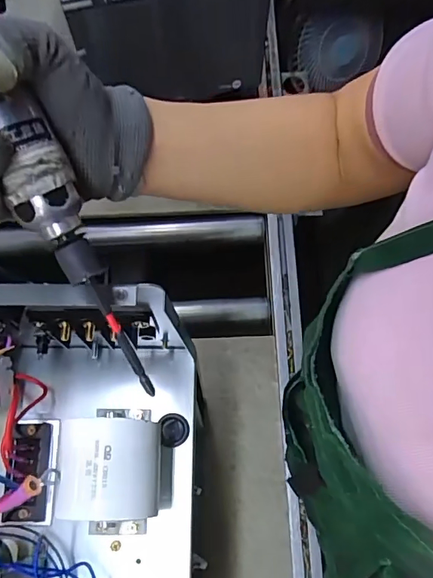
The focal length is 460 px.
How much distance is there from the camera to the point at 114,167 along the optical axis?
0.957 feet

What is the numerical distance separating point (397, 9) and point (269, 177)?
838mm

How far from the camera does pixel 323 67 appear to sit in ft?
3.577

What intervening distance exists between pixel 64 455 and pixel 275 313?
1.463ft

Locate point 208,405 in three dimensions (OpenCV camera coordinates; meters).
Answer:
(-0.013, 0.179, 0.640)

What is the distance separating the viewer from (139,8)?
0.637 meters

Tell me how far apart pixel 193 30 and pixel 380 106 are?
47.6cm

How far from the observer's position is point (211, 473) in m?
0.596

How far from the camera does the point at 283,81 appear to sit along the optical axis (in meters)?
0.927

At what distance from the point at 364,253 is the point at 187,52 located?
54.7cm

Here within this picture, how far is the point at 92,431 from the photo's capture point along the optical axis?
1.034ft

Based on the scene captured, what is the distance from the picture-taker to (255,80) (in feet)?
2.575

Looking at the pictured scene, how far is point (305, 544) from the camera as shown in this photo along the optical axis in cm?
57.0

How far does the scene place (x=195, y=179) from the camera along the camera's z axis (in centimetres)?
33.8

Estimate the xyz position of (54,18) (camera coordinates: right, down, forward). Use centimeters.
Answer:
(-25.7, -40.4, 79.5)

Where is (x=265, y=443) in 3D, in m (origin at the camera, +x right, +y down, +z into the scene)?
(0.069, 0.232, 0.628)

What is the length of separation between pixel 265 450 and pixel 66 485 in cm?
37.7

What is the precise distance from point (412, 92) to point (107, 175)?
0.176m
